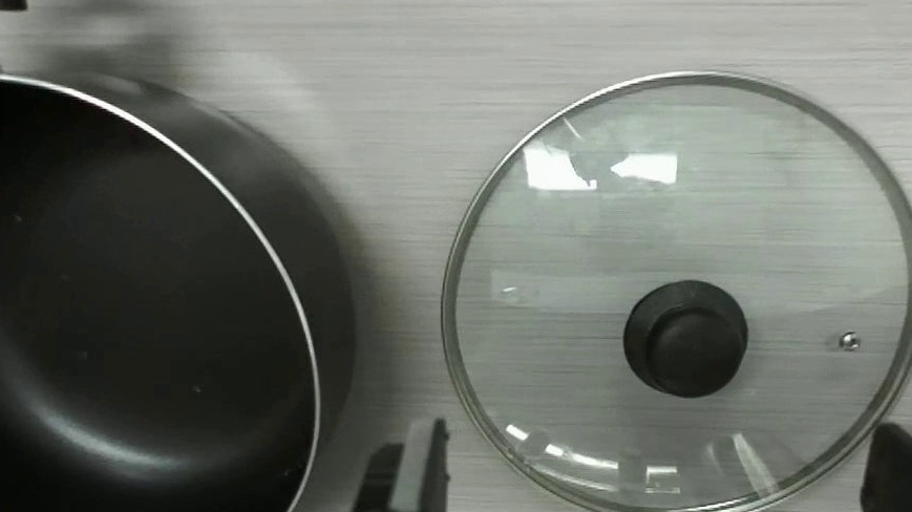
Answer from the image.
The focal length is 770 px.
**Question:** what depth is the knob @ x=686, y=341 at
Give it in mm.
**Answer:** 355

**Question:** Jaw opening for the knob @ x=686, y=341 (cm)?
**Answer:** 6

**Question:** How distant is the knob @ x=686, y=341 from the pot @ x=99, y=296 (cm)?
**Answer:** 32

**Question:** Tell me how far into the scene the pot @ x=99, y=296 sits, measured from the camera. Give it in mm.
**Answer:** 435

